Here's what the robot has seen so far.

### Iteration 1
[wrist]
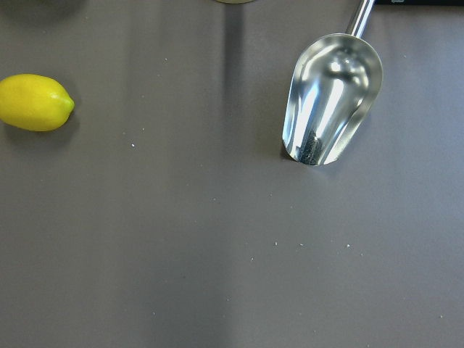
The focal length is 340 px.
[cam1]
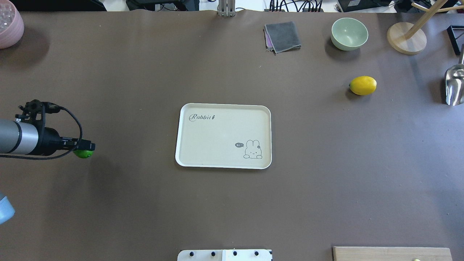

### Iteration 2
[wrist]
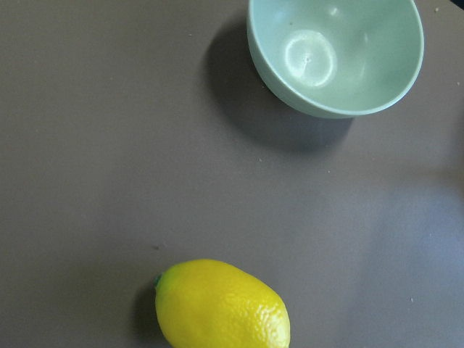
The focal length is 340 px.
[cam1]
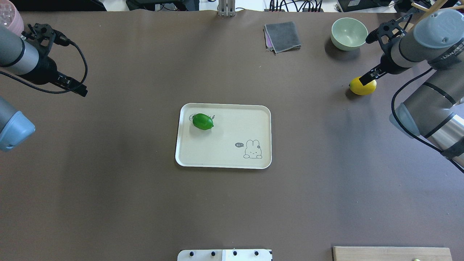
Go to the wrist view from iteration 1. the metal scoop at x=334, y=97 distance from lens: 15.1 in.
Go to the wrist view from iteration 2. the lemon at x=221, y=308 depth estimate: 7.2 in.
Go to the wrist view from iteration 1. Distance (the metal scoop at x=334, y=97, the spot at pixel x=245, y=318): 10.5 in.
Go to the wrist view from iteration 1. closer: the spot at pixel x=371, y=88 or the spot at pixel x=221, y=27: The spot at pixel x=371, y=88.
